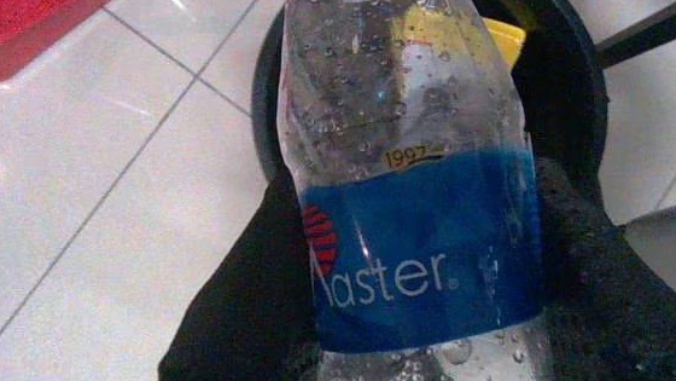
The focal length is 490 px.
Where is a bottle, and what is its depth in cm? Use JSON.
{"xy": [404, 145], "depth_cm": 7.2}
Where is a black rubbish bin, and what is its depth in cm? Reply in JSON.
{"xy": [558, 73], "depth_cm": 38.7}
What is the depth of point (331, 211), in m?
0.072
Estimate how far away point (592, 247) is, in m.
0.069
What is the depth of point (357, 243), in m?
0.069
